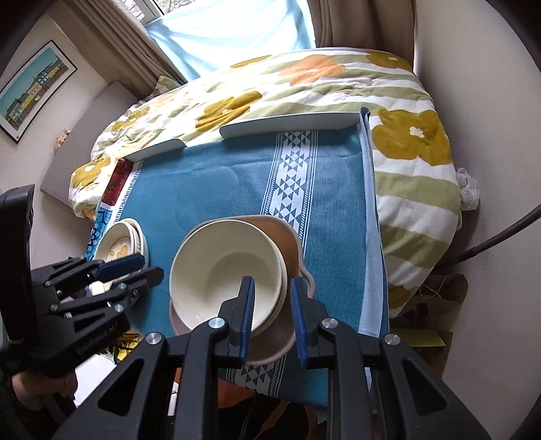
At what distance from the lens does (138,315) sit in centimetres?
29.0

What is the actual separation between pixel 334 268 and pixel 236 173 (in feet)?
0.718

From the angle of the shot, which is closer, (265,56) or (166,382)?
(166,382)

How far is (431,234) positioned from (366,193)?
28.0cm

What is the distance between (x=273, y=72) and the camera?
0.766 m

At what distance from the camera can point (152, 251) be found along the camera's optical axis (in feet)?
1.091

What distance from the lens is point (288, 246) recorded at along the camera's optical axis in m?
0.192

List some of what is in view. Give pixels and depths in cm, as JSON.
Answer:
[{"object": "bench", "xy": [338, 210], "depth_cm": 25.6}]

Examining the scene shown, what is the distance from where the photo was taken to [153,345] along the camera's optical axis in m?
0.060

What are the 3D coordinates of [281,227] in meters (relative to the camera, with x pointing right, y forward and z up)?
(0.010, 0.200, 0.004)

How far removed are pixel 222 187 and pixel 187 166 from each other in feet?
0.410

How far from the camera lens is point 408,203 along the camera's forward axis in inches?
15.76

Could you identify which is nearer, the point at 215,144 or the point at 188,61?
the point at 215,144

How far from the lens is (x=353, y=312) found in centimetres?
20.4

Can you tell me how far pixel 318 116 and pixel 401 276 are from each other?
0.413 metres

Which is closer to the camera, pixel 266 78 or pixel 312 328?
pixel 312 328

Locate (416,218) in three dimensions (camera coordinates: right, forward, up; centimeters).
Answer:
(33.0, 38.8, 2.9)

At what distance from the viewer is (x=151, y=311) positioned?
0.934 feet
